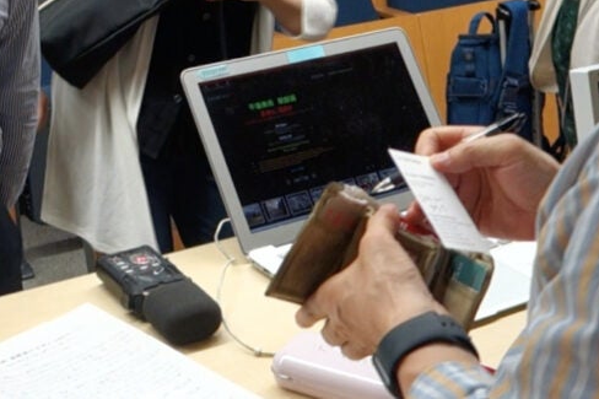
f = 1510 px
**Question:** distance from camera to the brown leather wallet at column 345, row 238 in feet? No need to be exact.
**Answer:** 4 ft

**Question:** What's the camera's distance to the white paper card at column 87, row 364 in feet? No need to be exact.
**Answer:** 5 ft

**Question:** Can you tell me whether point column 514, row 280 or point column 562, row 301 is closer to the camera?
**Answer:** Point column 562, row 301

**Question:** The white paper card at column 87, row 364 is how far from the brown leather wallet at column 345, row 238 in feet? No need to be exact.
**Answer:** 1 ft

